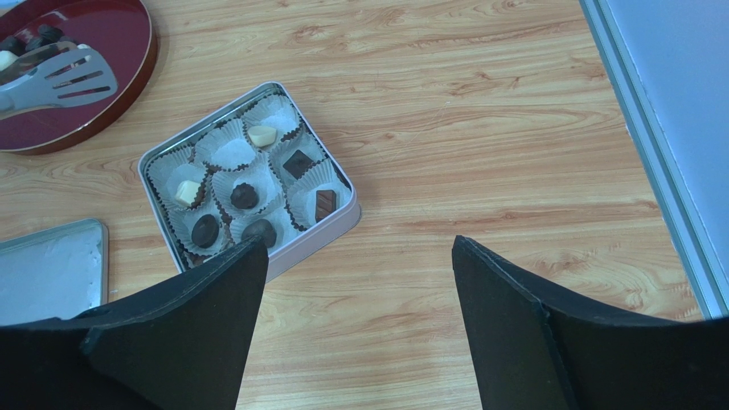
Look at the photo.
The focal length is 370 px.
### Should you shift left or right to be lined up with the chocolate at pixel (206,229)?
Left!

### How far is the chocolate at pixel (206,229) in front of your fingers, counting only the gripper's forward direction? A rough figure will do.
6in more.

